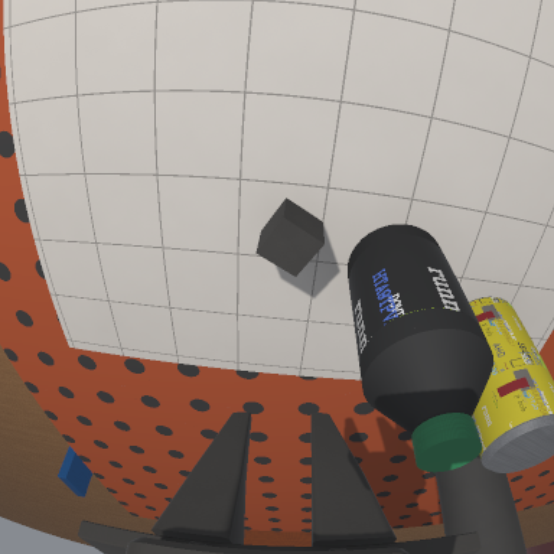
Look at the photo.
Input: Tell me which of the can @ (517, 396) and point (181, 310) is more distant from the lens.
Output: point (181, 310)
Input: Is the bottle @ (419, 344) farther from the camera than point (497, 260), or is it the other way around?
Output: point (497, 260)
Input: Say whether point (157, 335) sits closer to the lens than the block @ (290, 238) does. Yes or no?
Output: no
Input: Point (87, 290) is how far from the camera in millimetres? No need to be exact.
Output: 294
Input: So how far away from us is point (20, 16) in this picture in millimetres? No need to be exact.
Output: 172
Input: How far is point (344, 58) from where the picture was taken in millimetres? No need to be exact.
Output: 188
